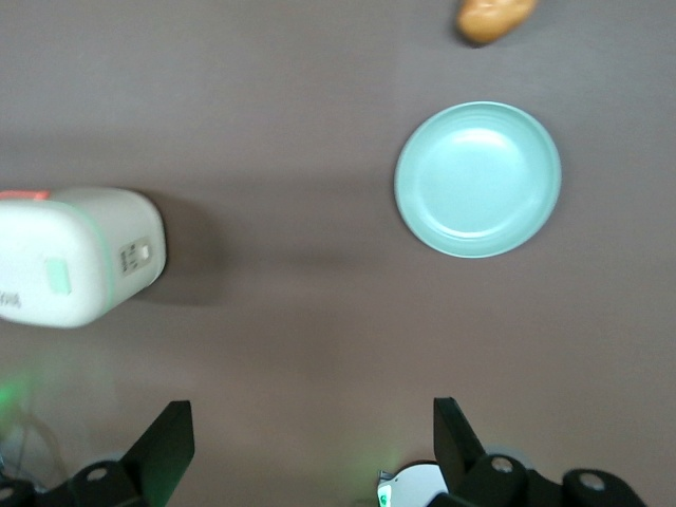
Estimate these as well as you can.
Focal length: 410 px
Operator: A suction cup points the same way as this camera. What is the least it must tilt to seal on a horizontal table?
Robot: 21 deg.
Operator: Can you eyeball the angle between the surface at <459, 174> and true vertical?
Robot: 89 deg.
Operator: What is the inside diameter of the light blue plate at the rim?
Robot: 187 mm.
